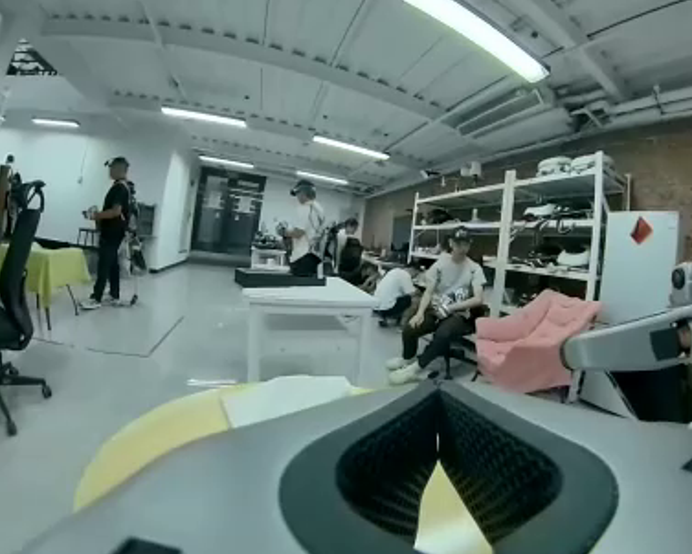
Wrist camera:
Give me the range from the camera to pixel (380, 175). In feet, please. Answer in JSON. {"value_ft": 19}
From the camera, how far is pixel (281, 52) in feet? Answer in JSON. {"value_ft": 9}
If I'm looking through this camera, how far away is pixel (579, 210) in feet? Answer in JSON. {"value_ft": 6}
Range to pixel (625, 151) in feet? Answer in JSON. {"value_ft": 6}
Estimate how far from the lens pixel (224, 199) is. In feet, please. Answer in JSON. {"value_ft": 19}
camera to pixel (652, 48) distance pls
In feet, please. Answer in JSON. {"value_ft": 3}
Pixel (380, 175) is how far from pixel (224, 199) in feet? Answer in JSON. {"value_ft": 11}
